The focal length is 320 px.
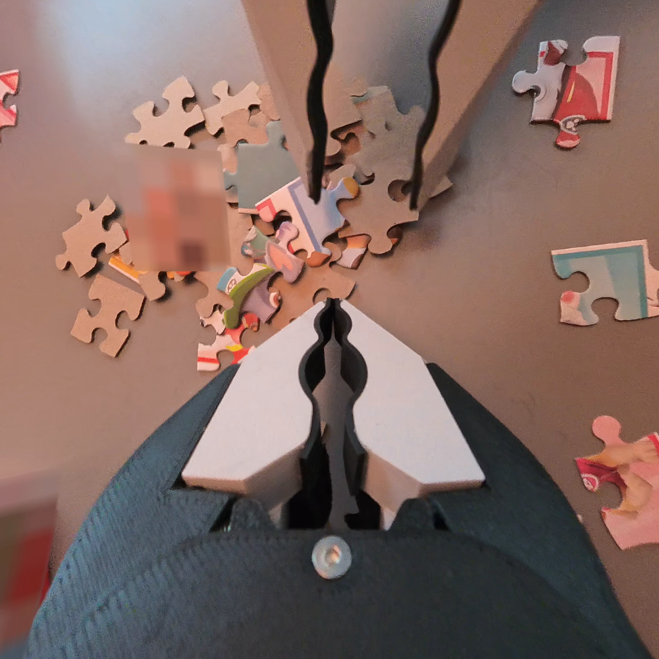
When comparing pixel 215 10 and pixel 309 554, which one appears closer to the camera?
pixel 309 554

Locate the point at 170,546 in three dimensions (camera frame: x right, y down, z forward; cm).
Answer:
(-2.7, 3.7, 5.3)

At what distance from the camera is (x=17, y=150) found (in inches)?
8.27

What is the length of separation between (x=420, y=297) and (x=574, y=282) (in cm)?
6.7

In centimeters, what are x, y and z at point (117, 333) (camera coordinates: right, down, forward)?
(-12.0, 0.2, 18.3)

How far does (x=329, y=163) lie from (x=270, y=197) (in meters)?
0.036

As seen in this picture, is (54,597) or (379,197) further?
(379,197)

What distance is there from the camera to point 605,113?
14.3cm

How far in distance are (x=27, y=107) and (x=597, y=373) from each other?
360 millimetres

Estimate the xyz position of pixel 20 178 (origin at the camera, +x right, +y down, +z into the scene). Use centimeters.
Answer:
(-19.6, -9.6, 20.8)

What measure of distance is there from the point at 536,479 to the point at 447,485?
1.8 cm

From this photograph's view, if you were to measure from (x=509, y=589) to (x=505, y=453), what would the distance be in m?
0.029

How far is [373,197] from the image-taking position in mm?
158

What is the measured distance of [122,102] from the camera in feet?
0.648

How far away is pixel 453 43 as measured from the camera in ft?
0.289

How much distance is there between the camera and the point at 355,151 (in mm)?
165

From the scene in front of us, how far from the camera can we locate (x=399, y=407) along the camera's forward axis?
0.261ft

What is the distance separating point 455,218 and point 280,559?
0.505 feet

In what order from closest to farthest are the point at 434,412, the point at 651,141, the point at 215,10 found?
the point at 434,412
the point at 651,141
the point at 215,10

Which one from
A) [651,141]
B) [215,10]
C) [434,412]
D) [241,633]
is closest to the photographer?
[241,633]

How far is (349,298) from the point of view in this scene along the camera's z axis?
160 mm

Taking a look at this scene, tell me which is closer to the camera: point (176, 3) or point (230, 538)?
point (230, 538)

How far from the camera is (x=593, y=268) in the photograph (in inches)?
5.47
